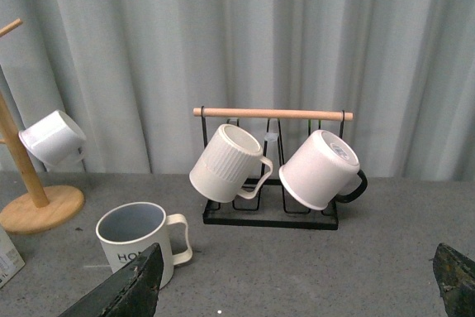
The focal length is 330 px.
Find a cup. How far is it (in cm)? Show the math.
Location: (130, 227)
Opposite edges: (96, 225), (191, 257)
Apparent span = sqrt((191 - 96)^2 + (257 - 225)^2) = 100 px
True span: about 13.3 cm
Depth = focal length * true span / apparent span = 330 * 13.3 / 100 = 43.9 cm
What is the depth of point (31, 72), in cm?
57.7
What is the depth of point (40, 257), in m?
0.486
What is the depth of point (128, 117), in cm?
63.8
